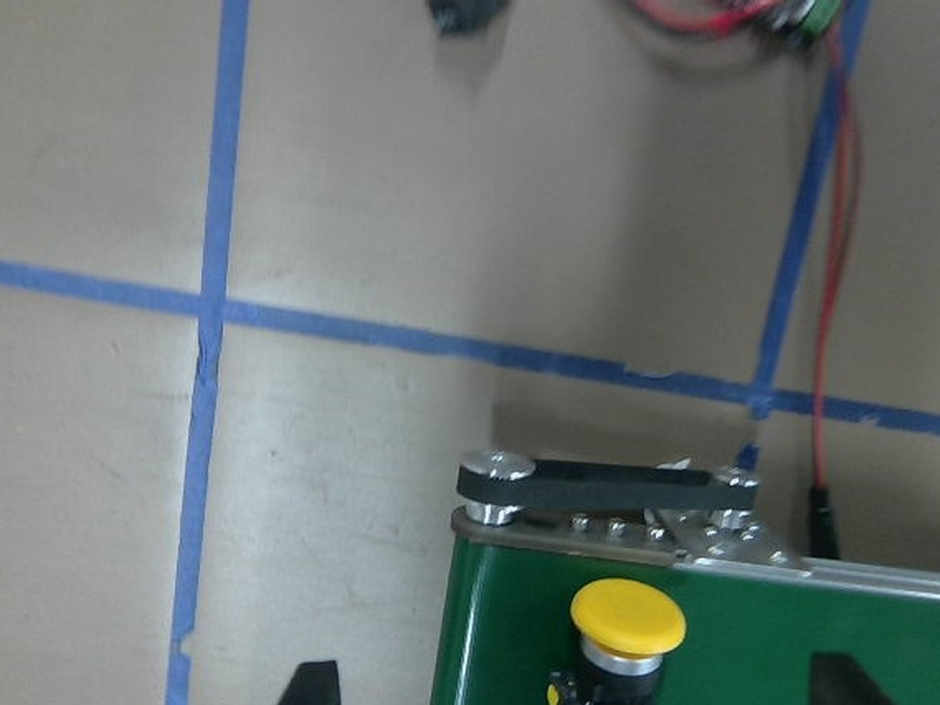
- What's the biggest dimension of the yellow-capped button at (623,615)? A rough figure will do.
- 4 centimetres
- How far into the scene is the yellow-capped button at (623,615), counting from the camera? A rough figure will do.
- 29 centimetres
